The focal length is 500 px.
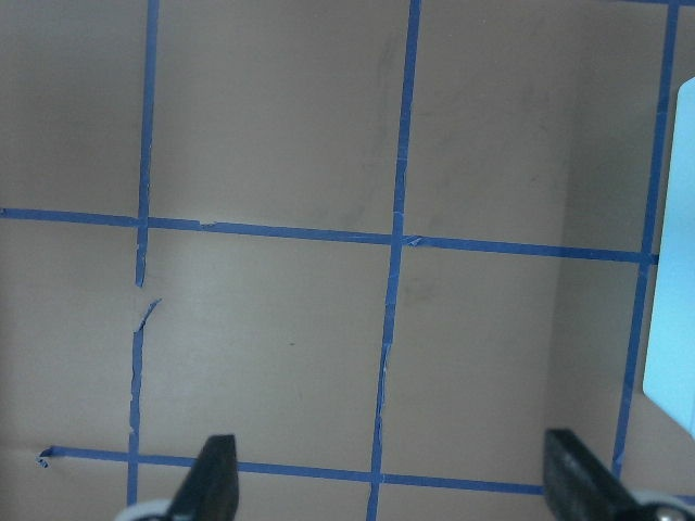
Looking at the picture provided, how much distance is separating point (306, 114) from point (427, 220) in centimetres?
15.3

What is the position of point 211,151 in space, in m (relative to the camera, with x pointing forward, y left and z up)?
(0.481, 0.137, 0.101)

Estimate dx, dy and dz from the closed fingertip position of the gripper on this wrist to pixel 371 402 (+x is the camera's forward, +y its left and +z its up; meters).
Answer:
(0.343, -0.007, -0.085)

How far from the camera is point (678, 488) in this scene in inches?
19.96

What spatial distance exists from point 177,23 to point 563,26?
360 millimetres

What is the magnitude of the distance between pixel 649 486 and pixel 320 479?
1.098 ft

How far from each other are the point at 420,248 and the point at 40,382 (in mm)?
406

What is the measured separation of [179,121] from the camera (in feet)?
1.570

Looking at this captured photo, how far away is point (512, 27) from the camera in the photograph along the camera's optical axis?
0.465 m

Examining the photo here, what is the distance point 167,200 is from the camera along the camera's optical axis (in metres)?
0.486

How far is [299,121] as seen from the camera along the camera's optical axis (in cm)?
47.7

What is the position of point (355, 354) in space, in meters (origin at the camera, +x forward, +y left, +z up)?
(0.498, -0.002, -0.097)

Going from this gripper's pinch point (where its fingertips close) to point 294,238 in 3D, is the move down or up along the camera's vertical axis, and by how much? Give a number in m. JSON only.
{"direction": "up", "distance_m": 0.078}

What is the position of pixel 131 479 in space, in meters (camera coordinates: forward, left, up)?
(0.514, 0.228, -0.229)

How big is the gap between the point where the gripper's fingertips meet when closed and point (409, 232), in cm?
33.9

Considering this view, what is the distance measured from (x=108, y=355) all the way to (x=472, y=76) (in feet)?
1.471

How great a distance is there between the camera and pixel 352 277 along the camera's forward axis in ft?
1.609

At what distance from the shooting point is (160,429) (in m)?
0.509

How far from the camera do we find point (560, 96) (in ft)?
1.544

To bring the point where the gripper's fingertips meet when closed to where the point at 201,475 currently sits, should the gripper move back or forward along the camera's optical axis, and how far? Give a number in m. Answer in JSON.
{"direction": "back", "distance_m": 0.039}

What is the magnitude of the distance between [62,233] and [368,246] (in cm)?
30.1

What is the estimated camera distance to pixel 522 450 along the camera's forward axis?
505 millimetres
